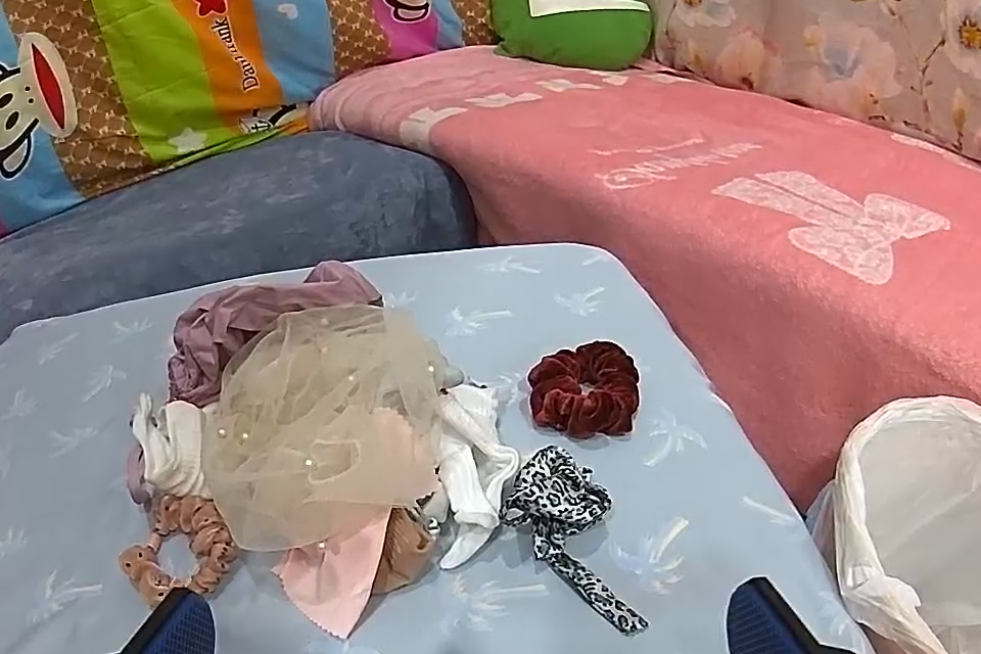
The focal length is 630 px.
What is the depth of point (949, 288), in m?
0.450
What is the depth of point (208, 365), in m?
0.378
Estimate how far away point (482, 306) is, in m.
0.520
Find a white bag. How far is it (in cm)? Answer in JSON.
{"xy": [977, 557], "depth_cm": 38.5}
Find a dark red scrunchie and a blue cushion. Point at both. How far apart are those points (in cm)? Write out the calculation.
Dark red scrunchie: at (591, 377), depth ≈ 42.7 cm
Blue cushion: at (290, 201), depth ≈ 80.0 cm
Gap across the image ≈ 41.9 cm
Depth gap = 80.0 - 42.7 = 37.3 cm
Distance = √(gap across the image² + depth gap²) = √(41.9² + 37.3²) = 56.1 cm
